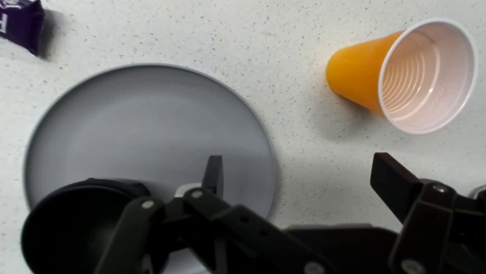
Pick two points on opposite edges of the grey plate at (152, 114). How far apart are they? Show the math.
Actual span ≈ 23.9 cm
Edges: (34, 133), (269, 142)
Span in the image = √((269 − 34)² + (142 − 133)²) = 235 px
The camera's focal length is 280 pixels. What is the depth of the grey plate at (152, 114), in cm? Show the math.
Distance = focal length × actual span ÷ span in the image = 280 × 23.9 ÷ 235 = 28.5 cm
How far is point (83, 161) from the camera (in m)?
0.297
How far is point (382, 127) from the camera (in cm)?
36.4
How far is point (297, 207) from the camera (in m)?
0.370
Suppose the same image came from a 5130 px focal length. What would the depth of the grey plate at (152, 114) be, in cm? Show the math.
Distance = focal length × actual span ÷ span in the image = 5130 × 23.9 ÷ 235 = 521.7 cm
